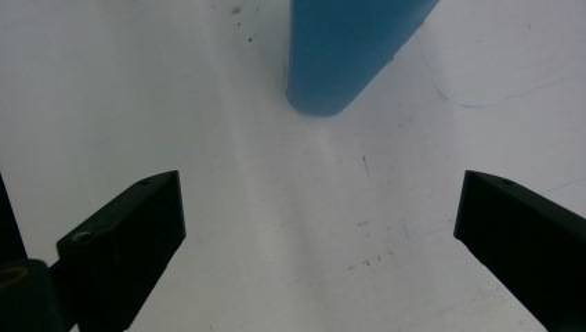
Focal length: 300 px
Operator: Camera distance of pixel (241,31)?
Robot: Approx. 8.1 inches.
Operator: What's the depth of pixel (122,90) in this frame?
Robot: Approx. 8.0 inches.
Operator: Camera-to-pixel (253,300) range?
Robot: Approx. 8.1 inches.
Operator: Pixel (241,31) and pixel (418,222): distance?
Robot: Approx. 7.1 inches.
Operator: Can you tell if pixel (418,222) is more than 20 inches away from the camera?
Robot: No.
